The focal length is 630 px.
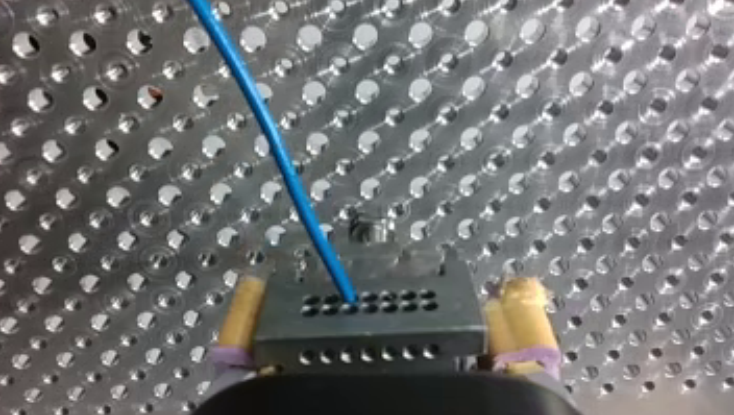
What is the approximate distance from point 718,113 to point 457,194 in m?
0.099

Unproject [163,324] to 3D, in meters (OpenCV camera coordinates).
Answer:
(-0.085, 0.049, 0.265)

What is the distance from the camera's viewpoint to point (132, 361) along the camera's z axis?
0.274 meters

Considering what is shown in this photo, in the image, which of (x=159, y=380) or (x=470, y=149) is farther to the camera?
(x=159, y=380)

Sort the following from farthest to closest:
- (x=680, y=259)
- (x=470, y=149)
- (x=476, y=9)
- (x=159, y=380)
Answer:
(x=159, y=380)
(x=680, y=259)
(x=470, y=149)
(x=476, y=9)

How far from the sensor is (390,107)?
0.227 m

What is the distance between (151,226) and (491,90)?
139mm

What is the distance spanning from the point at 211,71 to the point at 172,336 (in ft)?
0.385

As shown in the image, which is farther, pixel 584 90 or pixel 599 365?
pixel 599 365

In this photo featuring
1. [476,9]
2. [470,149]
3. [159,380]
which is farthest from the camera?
[159,380]

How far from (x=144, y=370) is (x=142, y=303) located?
0.116 ft

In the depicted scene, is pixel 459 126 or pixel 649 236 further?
pixel 649 236

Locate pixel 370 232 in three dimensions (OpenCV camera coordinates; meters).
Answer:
(0.001, 0.010, 0.241)

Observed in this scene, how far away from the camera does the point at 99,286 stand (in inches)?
10.14

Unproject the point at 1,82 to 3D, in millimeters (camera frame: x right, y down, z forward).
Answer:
(-126, -43, 220)

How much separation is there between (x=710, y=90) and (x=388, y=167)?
0.389 ft

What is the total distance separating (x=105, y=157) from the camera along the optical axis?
234 millimetres

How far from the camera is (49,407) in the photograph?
28.5 centimetres

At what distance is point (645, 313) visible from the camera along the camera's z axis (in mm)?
269

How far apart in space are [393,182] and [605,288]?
0.103m

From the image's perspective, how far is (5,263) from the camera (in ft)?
0.828

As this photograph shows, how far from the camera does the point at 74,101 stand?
0.223 meters

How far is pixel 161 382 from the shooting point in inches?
10.98
